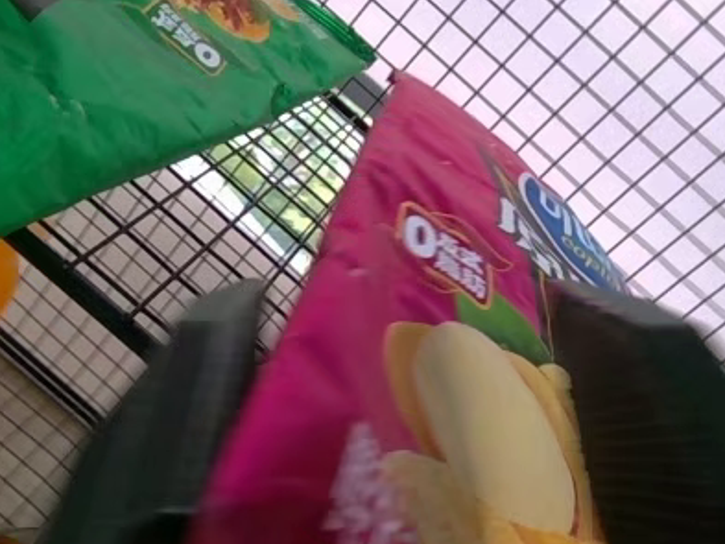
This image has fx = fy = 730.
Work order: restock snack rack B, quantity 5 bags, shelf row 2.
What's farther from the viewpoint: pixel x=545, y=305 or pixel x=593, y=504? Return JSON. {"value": "pixel x=545, y=305"}
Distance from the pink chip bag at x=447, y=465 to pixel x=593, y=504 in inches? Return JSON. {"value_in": 0.8}
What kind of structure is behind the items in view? A black wire grid rack
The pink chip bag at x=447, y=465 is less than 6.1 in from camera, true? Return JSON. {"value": true}
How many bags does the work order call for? 5 bags
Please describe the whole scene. A pink snack bag with a picture of pale yellow pieces on it sits between two blurry dark gripper fingers. A green bag is at the upper left, and part of something orange shows at the left edge. Behind them is black wire mesh, with a pale, bright area and some greenery visible through it.
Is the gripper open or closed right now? The gripper is open, with its two dark fingers spread apart.
